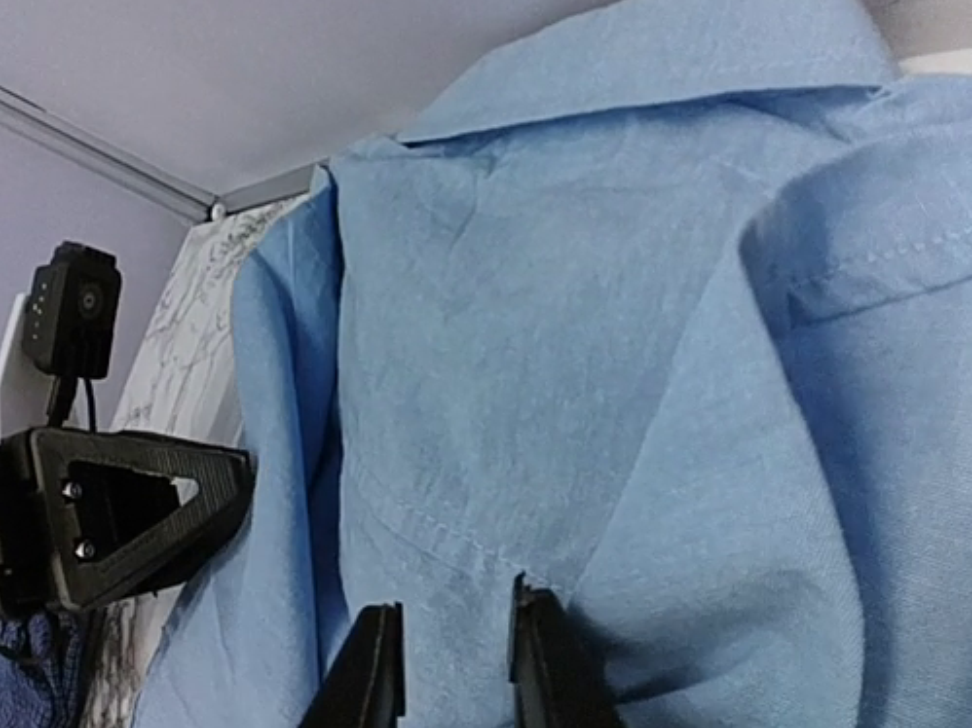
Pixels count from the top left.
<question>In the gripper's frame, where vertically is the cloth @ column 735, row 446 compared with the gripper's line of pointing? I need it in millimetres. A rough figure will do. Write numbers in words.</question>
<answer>thirty-six millimetres up</answer>
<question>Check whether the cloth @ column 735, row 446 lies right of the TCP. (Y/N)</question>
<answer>Y</answer>
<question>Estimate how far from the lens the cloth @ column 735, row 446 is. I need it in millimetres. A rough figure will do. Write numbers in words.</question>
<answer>seventy-eight millimetres</answer>
